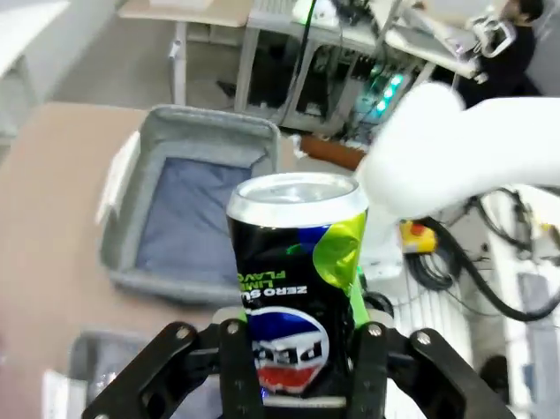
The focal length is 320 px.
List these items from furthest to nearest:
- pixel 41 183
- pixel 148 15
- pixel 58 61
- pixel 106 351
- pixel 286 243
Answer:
1. pixel 58 61
2. pixel 148 15
3. pixel 41 183
4. pixel 106 351
5. pixel 286 243

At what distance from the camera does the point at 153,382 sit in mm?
84

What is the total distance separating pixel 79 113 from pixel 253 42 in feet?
3.731

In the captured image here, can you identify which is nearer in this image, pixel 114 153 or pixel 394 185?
pixel 394 185

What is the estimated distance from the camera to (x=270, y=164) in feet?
1.795

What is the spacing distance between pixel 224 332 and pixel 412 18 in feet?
6.817

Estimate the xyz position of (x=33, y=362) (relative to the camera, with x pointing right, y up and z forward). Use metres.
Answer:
(-0.357, -0.220, 0.324)

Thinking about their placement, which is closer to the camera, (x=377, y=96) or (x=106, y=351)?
(x=106, y=351)

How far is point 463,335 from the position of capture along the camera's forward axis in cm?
65.0

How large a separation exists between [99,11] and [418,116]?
287.5cm

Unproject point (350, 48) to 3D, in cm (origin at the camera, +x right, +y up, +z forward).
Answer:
(36.0, 83.1, 148.0)

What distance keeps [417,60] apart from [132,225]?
1.804 m

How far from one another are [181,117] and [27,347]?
1.456ft

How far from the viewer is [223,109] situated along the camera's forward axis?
1894mm

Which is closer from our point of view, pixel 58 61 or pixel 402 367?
pixel 402 367

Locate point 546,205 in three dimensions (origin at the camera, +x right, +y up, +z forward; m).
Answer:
(0.889, 0.016, 0.807)

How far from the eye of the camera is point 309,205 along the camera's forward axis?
0.097 meters

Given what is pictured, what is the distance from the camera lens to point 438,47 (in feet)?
4.776

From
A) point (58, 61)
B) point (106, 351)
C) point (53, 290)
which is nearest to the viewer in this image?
point (106, 351)

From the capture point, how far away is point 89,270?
1.384ft

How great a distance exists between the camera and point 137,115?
23.64 inches

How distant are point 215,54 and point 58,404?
242.1 cm

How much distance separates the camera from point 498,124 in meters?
0.302
